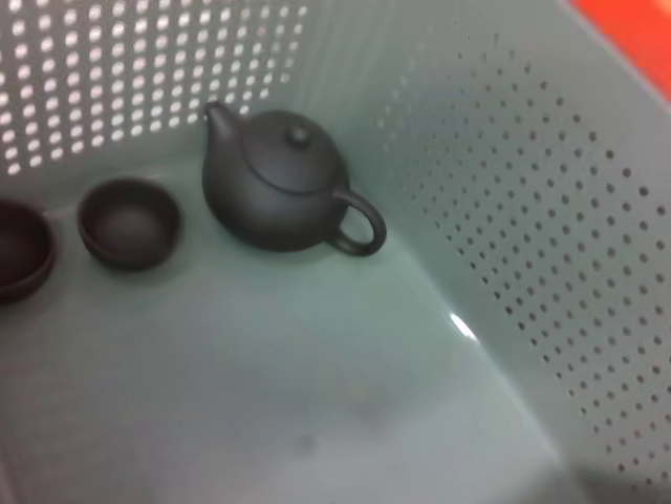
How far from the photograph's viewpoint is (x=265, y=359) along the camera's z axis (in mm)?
315

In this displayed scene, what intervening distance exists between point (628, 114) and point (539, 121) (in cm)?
3.9

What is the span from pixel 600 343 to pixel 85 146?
0.848 ft

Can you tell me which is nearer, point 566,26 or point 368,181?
point 566,26

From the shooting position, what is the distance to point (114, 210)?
318 mm

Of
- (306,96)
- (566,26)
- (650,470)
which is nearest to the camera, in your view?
(566,26)

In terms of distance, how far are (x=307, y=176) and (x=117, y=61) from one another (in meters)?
0.10

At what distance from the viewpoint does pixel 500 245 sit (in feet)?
1.06

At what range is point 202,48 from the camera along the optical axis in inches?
11.59

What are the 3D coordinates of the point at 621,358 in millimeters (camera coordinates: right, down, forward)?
(127, 47, 292)

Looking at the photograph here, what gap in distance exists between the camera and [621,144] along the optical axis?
25.8 centimetres

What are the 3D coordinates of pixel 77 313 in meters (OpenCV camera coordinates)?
(-0.123, 0.027, 0.297)

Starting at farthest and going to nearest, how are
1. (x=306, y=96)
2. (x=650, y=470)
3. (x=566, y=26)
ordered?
1. (x=306, y=96)
2. (x=650, y=470)
3. (x=566, y=26)

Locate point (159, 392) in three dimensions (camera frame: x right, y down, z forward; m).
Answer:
(-0.083, 0.062, 0.290)

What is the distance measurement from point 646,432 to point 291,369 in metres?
0.17

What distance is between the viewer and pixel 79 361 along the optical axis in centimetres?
28.6

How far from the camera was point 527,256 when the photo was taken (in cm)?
31.4

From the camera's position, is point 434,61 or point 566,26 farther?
point 434,61

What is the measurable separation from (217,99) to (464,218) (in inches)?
5.61

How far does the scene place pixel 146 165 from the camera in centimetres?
33.6

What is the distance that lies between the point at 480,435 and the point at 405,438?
0.04 metres

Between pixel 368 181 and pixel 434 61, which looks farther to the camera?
pixel 368 181

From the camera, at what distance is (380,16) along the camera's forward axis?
0.32 meters
